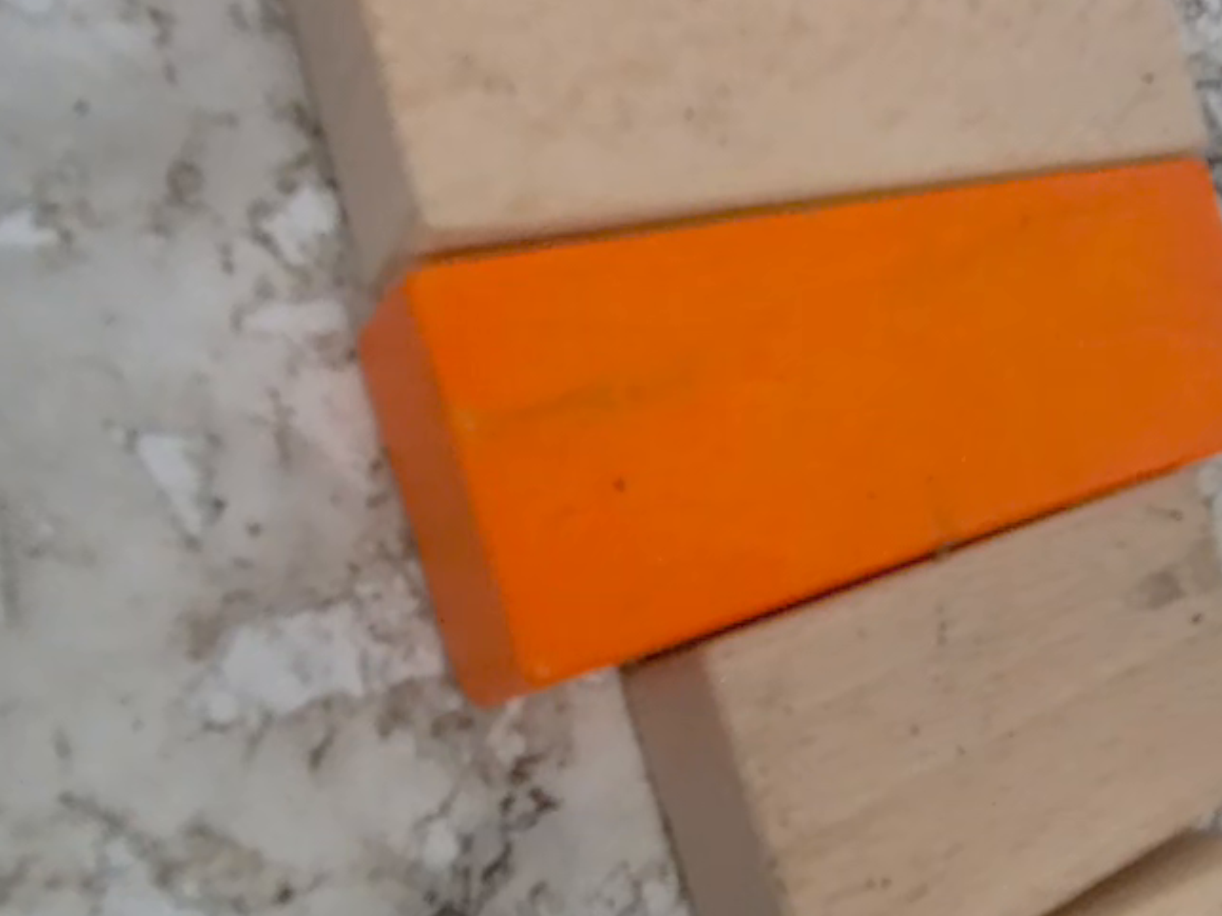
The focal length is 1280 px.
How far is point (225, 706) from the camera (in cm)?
9.0
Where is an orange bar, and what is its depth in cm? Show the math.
Location: (700, 420)
Edges: (765, 213), (877, 572)
Apparent span = √((877 - 765)² + (572 - 213)²) = 376 px
Physical span ≈ 2.9 cm
Distance from the camera = focal length · physical span / apparent span = 1280 · 2.9 / 376 = 9.9 cm
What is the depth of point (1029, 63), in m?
0.121
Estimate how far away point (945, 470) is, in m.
0.109
